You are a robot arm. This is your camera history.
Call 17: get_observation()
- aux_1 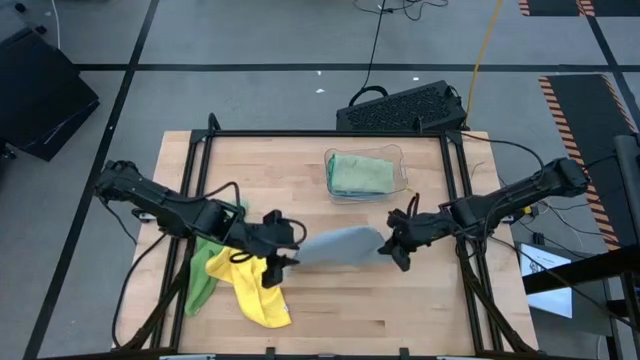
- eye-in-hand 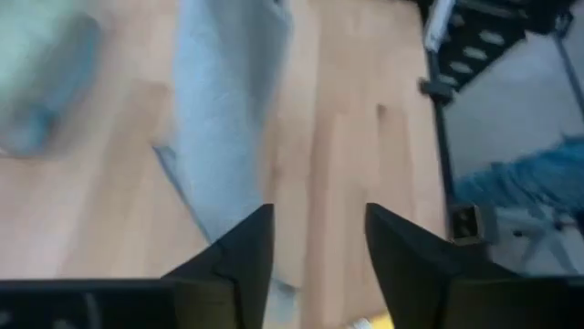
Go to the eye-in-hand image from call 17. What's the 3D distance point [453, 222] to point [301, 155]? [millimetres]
206 millimeters

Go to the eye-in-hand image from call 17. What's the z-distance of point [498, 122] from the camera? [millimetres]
1669 millimeters

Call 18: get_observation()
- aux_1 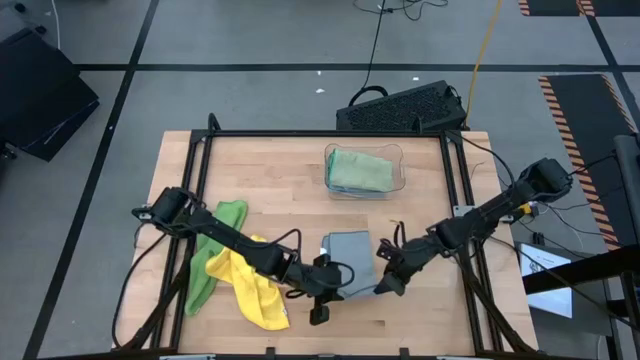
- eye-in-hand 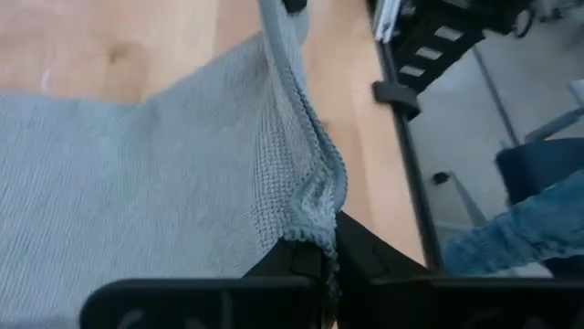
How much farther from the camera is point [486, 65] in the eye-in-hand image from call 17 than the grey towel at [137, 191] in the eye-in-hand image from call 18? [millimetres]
461 millimeters

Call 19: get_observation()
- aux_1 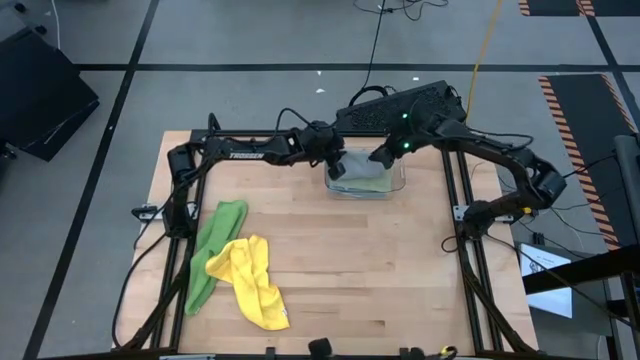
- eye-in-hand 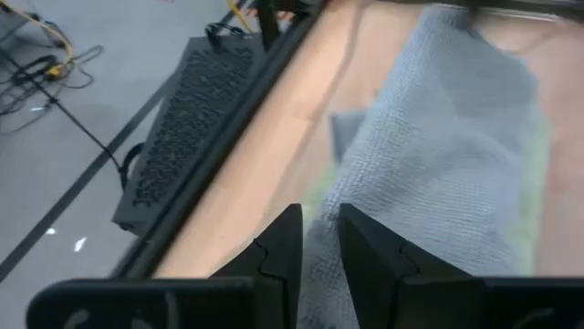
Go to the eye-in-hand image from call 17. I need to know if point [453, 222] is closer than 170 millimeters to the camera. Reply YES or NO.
NO

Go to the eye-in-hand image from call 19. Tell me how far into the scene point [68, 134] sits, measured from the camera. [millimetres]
1563 millimeters

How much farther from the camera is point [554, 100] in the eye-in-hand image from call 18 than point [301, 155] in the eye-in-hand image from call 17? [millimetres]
1996 millimeters

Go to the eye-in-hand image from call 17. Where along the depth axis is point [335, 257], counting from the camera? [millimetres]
331 millimeters

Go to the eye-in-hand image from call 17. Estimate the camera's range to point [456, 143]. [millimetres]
1546 millimeters

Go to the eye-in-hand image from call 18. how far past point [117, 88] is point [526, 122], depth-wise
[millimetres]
1854 millimeters

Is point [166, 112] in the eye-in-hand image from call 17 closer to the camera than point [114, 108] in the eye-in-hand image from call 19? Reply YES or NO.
YES

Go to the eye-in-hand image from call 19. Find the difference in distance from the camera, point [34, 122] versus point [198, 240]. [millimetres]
1417 millimeters

